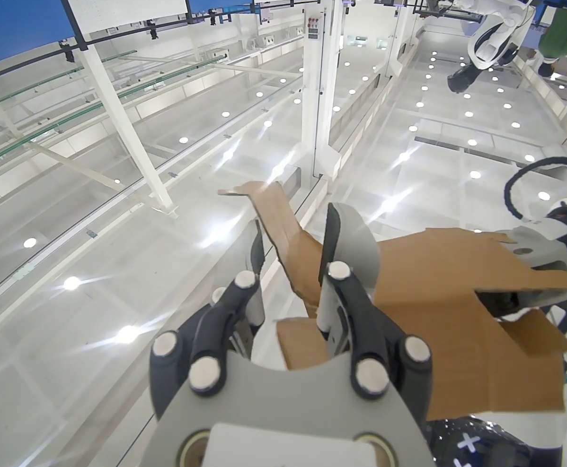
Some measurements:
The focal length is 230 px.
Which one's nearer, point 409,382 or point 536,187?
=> Point 409,382
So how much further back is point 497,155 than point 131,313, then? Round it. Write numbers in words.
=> Sixty-one centimetres
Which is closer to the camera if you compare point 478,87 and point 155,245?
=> Point 155,245
